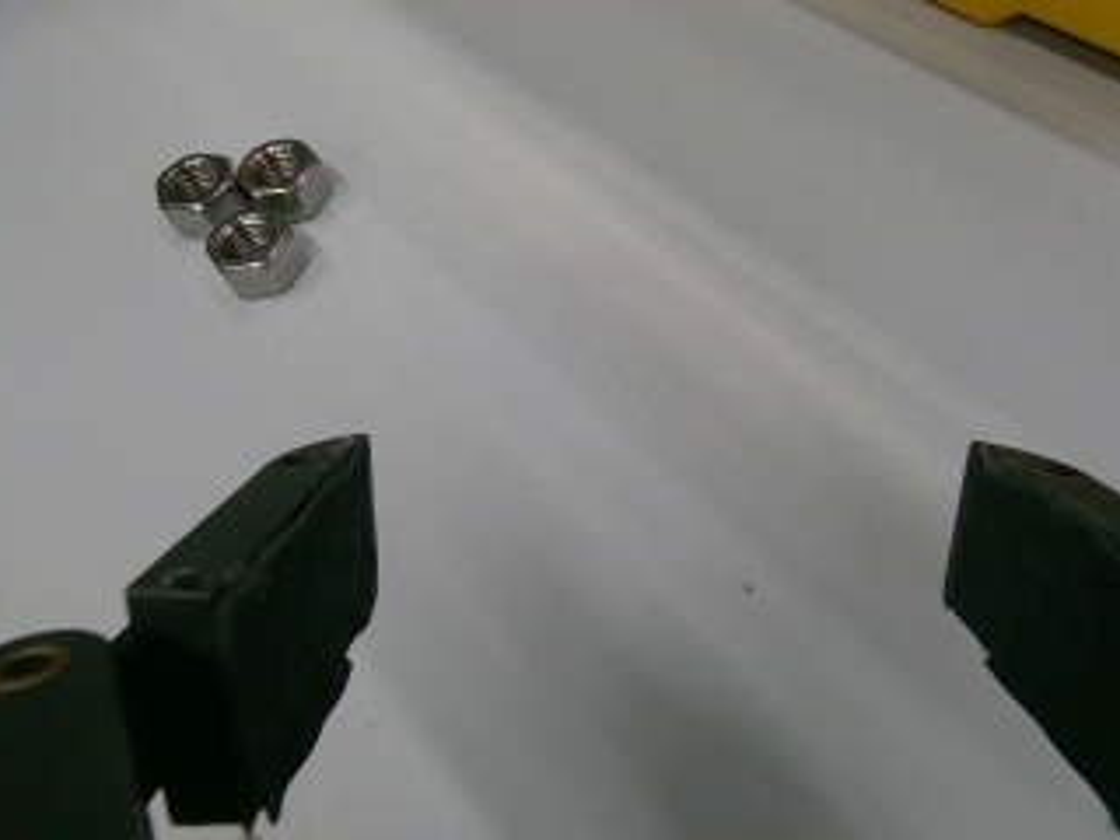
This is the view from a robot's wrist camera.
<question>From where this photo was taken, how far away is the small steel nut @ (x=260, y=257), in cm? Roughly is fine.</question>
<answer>19 centimetres</answer>
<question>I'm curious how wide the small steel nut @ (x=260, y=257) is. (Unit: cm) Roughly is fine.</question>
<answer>2 centimetres</answer>
